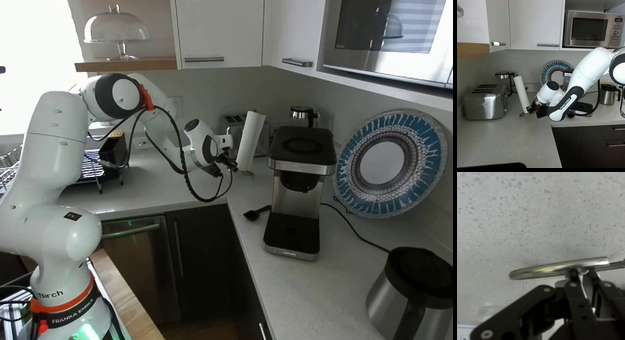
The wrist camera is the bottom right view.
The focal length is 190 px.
**Question:** I want to know how far point x=602, y=302 is from the camera. Answer in cm.
**Answer:** About 11.4 cm

**Question:** depth of point x=614, y=271
Answer in cm.
**Answer:** About 28.7 cm

**Question:** How distant is point x=618, y=310 from point x=570, y=232 (cm)?
**Answer:** About 12.1 cm

